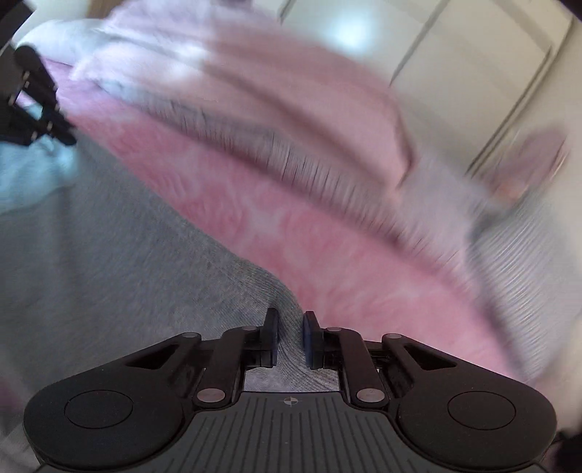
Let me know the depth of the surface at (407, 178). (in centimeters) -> 46.5
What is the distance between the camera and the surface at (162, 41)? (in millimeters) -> 377
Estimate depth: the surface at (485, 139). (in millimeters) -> 1473
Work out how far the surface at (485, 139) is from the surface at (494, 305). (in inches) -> 64.7
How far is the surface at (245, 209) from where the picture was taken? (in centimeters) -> 36.6
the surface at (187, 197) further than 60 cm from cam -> no
